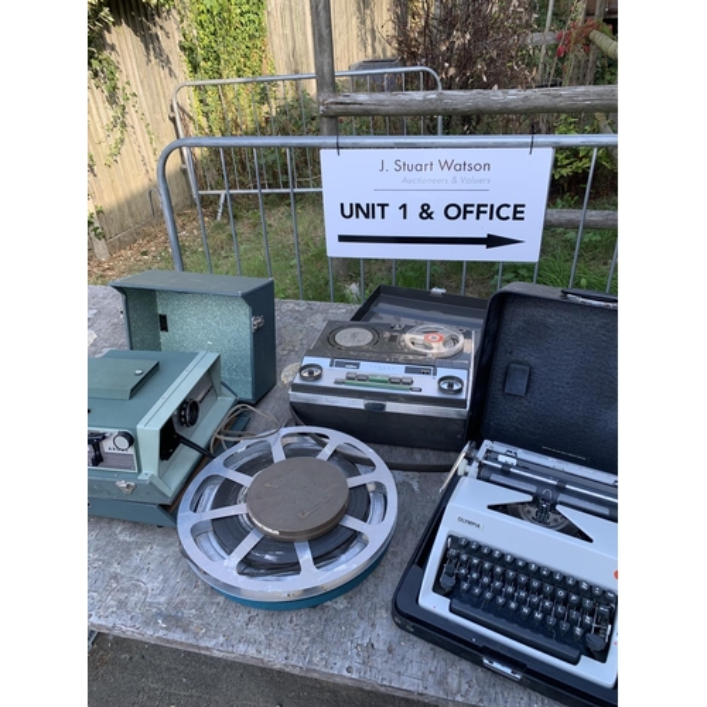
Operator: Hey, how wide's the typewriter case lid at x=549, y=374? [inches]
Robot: Around 11.9in, I'd say.
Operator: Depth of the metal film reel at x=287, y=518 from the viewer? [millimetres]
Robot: Close to 1119mm.
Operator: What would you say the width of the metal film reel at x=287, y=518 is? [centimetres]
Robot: About 34.4cm, judging by the image.
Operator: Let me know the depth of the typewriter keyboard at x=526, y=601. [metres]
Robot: Close to 1.063m.
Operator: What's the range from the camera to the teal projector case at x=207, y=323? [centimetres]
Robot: That's 149.3cm.
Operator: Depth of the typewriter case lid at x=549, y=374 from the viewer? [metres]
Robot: The depth is 1.243m.
